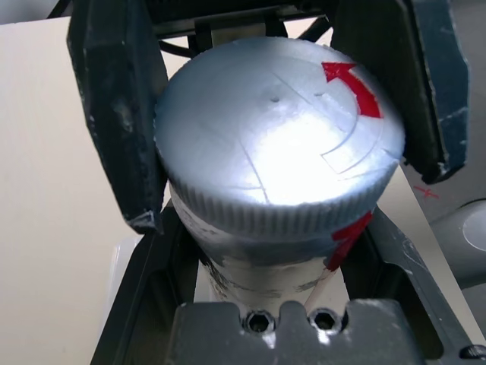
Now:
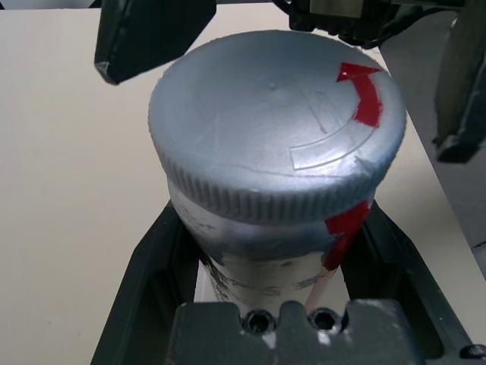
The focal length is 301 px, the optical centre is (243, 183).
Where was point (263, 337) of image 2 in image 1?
on the gripper
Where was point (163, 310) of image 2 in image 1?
on the gripper
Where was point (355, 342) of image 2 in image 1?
on the gripper
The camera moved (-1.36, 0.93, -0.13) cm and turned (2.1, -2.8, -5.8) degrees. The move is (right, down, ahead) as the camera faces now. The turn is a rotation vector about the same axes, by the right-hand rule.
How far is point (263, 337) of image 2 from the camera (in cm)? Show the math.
Same point in image 1: it moves with the camera, so can't triangulate
Depth by eye ≈ 6.2 cm
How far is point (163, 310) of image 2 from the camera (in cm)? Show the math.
Same point in image 1: it moves with the camera, so can't triangulate
Depth by eye ≈ 9.0 cm
